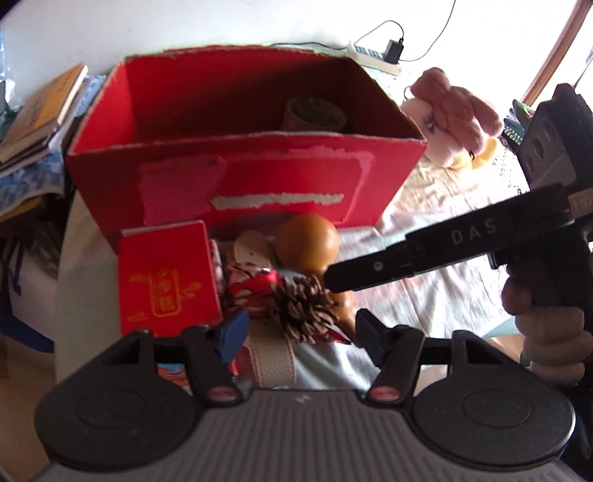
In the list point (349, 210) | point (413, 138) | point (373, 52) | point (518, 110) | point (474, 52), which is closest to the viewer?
point (413, 138)

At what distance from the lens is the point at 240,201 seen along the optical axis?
22.2 cm

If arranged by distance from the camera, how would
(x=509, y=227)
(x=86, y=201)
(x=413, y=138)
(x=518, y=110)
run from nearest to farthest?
(x=509, y=227) < (x=86, y=201) < (x=413, y=138) < (x=518, y=110)

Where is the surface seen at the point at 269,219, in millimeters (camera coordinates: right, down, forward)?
(-33, -25, 255)

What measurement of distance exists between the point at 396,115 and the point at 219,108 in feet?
0.751

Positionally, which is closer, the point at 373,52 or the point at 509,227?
the point at 509,227

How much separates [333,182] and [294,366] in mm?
159

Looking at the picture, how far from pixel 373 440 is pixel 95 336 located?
0.255m

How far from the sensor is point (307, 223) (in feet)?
0.778

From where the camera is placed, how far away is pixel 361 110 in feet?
1.017

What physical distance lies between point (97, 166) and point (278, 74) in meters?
0.258

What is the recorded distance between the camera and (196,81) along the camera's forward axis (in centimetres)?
28.0

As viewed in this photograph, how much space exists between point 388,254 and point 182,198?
0.513 ft

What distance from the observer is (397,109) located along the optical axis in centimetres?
24.7

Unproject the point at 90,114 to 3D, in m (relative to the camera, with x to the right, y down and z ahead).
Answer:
(-0.175, -0.108, 0.153)

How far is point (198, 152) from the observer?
166 millimetres

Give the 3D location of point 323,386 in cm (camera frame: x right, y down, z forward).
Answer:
(1.5, 12.0, 21.6)

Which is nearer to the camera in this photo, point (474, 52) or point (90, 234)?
point (90, 234)

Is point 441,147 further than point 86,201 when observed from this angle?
Yes

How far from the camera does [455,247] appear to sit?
0.347 feet

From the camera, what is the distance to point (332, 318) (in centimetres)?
21.1

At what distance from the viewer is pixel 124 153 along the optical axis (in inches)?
5.71

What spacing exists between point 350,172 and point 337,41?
0.695m
